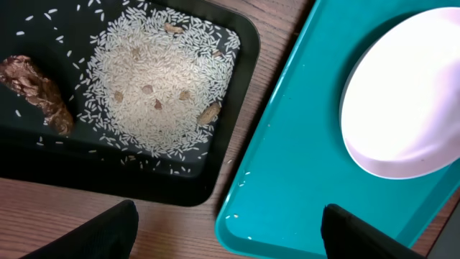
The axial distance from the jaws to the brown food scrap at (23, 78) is 4.6 inches.
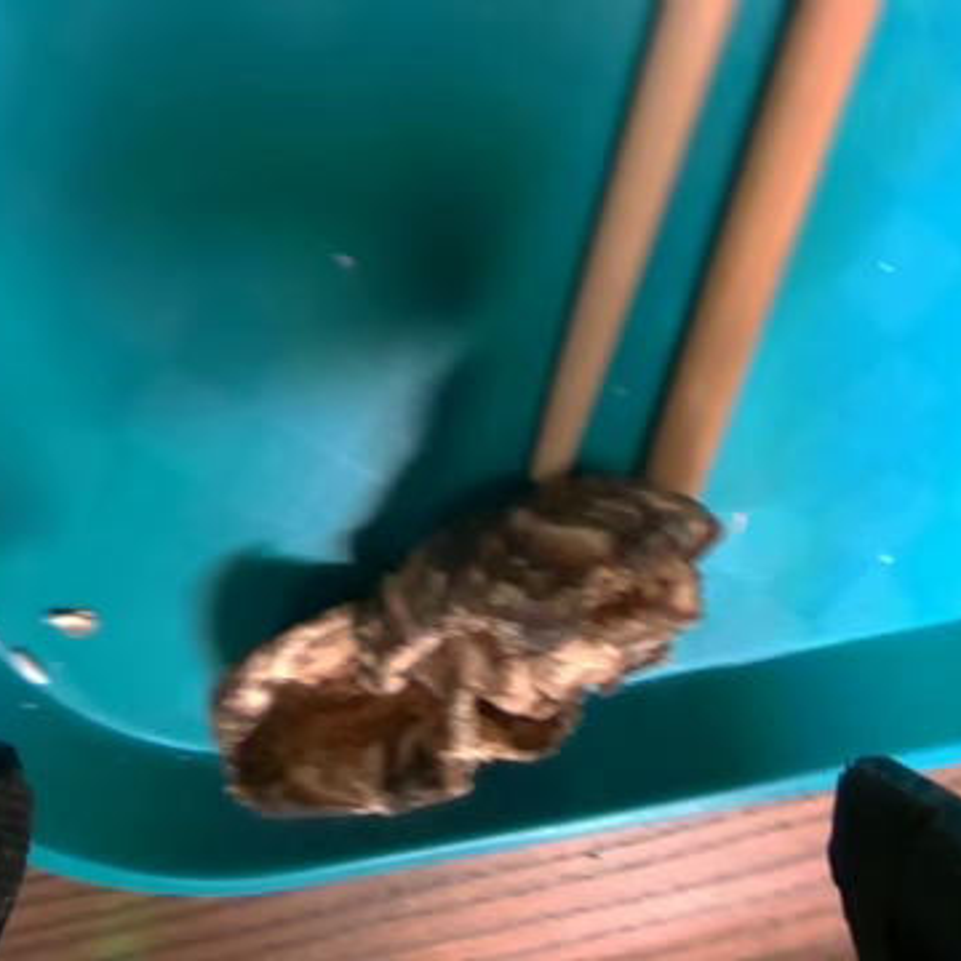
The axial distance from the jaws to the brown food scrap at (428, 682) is 0.6 inches.
